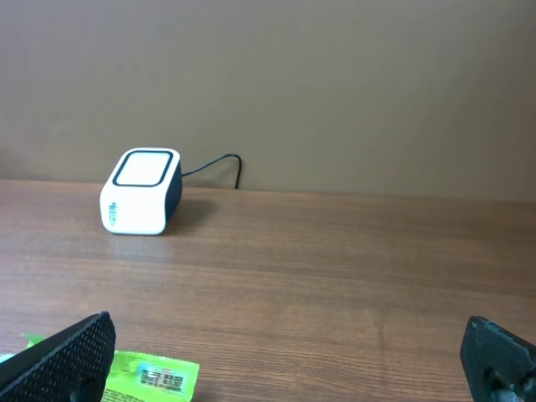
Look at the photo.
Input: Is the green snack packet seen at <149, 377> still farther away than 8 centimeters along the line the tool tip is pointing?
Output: yep
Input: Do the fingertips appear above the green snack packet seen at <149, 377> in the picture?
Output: yep
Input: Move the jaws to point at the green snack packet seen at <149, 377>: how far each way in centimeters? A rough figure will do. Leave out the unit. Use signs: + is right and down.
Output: -10, 16
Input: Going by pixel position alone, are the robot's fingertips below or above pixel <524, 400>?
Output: above
